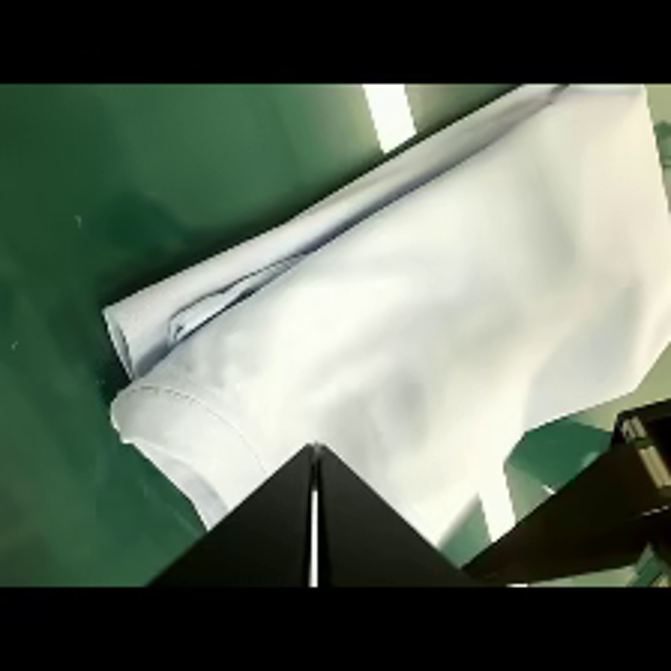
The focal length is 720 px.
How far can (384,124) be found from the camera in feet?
1.115

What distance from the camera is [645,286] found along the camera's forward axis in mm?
461

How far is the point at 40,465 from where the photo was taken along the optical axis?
0.933 ft

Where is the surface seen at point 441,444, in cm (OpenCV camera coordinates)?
(6.7, 5.1, 37.6)

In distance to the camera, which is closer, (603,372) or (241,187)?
(241,187)

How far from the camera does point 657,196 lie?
1.484 feet

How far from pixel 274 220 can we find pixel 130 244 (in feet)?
0.216

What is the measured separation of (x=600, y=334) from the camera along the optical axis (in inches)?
17.53

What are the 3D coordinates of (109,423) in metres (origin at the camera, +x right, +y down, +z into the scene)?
(-0.084, 0.032, 0.297)

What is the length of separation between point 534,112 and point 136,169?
21.7 cm

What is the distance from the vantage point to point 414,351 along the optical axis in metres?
0.348

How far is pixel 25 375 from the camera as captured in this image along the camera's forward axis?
0.900 feet

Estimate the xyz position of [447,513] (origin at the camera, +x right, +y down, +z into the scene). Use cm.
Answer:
(7.5, 9.2, 39.9)

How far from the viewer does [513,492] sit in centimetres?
45.6

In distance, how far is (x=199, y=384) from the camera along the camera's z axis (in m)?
0.270

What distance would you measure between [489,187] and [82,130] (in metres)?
0.198

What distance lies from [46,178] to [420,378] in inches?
7.56

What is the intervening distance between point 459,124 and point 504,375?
13.7cm

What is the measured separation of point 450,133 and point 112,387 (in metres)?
0.203

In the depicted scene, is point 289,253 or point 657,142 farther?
point 657,142
